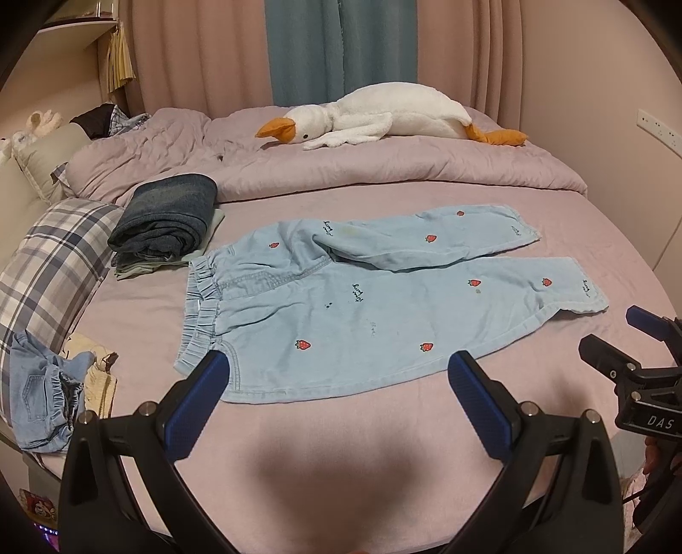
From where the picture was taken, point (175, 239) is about 35 cm away.
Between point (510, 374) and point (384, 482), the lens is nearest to point (384, 482).
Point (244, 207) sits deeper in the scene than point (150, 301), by 18 cm.
